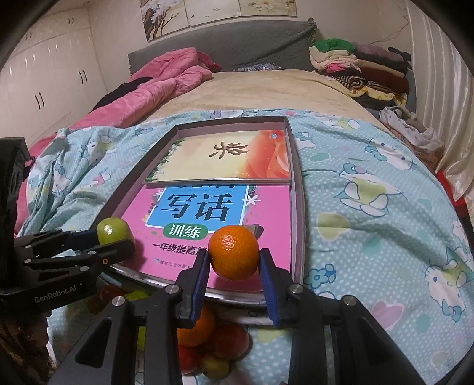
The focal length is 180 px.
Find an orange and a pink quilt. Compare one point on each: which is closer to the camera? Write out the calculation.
Orange: pixel (233, 253), depth ≈ 10.5 cm
Pink quilt: pixel (154, 85), depth ≈ 65.0 cm
Compare the depths: 10.5 < 65.0
Closer to the camera: orange
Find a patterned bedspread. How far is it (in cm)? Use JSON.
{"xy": [370, 207], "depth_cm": 15.0}
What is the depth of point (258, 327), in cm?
11.6
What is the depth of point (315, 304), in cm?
6.3
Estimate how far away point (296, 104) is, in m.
0.447
